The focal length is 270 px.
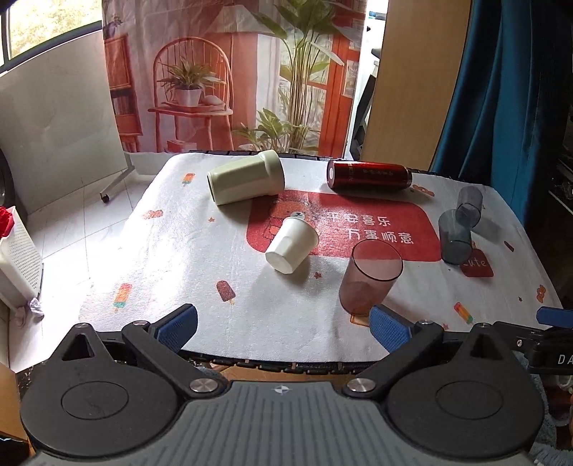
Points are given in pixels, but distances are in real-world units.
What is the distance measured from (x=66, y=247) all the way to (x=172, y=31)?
1.158 m

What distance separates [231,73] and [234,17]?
247 millimetres

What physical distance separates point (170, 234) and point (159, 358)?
418mm

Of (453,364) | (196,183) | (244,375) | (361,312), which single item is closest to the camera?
(453,364)

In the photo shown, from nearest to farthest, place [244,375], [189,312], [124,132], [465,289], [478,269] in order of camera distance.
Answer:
[189,312] → [244,375] → [465,289] → [478,269] → [124,132]

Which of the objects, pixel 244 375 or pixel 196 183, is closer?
pixel 244 375

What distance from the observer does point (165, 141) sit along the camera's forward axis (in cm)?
121.3

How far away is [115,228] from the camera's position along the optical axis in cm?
116.8

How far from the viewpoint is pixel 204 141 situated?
46.05 inches

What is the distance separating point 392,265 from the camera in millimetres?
320

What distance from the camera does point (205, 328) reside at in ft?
1.097

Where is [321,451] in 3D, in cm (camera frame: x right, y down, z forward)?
(0.7, 4.0, 3.9)

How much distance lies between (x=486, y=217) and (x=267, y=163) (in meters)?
0.575

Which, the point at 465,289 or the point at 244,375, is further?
the point at 465,289

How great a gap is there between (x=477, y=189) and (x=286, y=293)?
531 millimetres

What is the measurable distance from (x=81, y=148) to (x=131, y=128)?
472 millimetres

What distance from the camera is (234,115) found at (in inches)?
41.30

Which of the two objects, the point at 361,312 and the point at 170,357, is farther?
the point at 361,312

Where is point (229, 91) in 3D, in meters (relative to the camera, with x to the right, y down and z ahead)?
(-0.225, -0.634, 0.975)

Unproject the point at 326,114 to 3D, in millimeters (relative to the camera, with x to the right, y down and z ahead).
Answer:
(171, -501, 948)

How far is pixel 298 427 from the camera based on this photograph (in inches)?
1.82

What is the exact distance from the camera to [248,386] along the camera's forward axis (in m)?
0.060

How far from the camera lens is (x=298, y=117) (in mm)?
989
